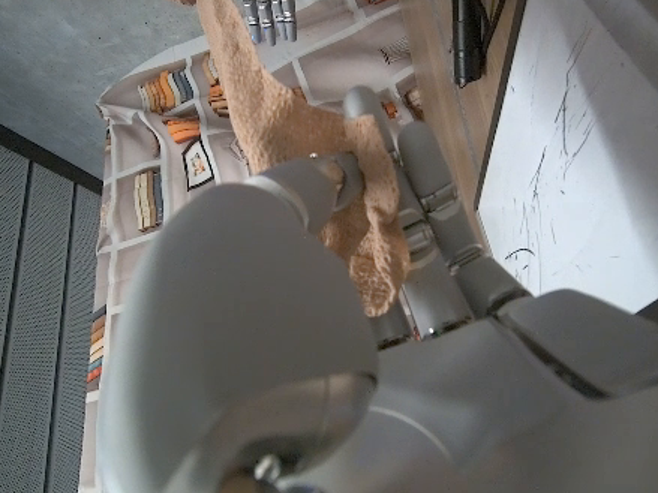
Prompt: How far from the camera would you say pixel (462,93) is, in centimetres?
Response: Looks like 43.5 centimetres.

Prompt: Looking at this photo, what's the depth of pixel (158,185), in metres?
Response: Approximately 0.901 metres.

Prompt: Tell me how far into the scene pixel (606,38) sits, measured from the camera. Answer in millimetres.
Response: Its depth is about 155 millimetres.

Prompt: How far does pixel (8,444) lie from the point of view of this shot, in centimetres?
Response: Close to 117.0 centimetres.

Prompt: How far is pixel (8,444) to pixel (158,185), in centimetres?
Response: My estimate is 105.3 centimetres.

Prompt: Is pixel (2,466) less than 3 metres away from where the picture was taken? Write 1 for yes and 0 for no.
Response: 1

